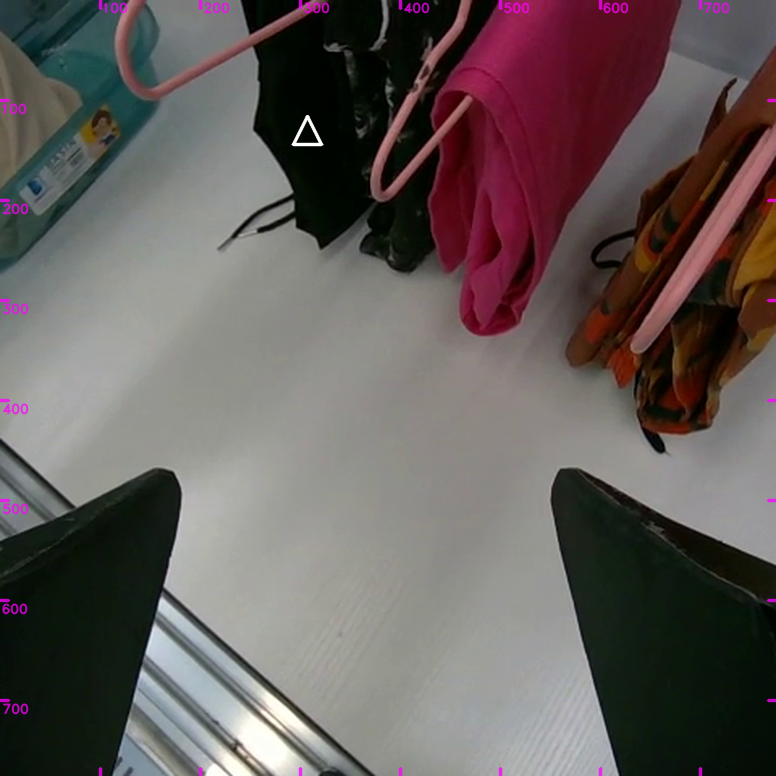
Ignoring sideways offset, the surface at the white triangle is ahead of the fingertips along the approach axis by 0.33 m.
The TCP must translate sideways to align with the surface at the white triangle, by 0.04 m left.
